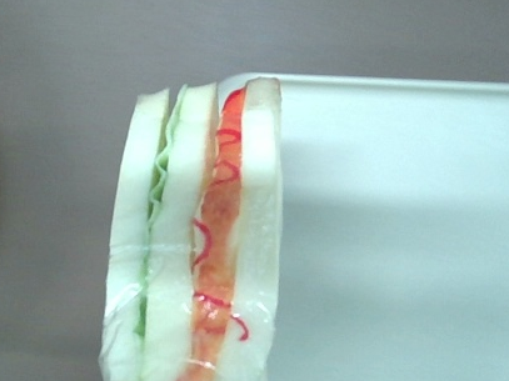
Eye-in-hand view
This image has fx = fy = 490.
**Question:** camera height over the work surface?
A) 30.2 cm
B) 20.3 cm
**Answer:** A

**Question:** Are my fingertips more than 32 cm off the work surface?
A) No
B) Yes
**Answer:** A

